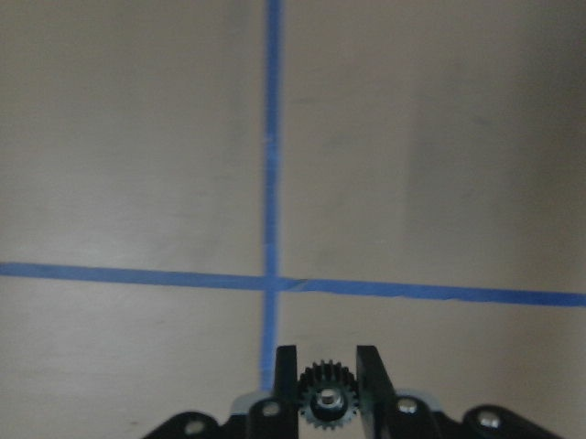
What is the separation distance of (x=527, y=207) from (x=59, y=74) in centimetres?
30.6

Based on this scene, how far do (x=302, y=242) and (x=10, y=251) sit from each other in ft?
0.63

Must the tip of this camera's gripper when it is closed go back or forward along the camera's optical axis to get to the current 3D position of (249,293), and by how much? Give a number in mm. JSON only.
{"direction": "forward", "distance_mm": 124}

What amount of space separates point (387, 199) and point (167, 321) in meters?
0.17

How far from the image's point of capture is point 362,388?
0.13 meters

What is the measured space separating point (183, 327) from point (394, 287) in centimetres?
14.4

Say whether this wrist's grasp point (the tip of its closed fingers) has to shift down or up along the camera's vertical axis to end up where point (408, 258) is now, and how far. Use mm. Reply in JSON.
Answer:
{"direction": "up", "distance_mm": 32}

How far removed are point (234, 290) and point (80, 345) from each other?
0.11m

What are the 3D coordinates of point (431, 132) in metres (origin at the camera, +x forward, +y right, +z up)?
(0.266, 0.085, 0.055)

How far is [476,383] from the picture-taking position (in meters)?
0.30

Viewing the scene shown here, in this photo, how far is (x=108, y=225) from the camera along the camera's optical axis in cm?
27.6

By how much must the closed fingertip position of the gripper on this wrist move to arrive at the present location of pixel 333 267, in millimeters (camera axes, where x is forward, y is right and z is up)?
(121, 14, 26)

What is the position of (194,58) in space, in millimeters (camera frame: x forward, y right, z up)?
(258, -61, 97)

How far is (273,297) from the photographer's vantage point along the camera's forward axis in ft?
0.94

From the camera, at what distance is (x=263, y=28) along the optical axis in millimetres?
255

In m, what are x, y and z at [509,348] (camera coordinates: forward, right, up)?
(0.292, 0.147, -0.089)

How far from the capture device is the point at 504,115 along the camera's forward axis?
26.4 centimetres

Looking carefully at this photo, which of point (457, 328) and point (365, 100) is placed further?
point (457, 328)

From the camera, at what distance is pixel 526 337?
11.44 inches

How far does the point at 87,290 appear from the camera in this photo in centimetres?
28.4

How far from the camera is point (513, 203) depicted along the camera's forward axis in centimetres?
27.4

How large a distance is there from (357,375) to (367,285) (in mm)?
149

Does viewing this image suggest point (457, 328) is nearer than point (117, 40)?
No

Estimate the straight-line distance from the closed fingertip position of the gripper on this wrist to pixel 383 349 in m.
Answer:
0.14
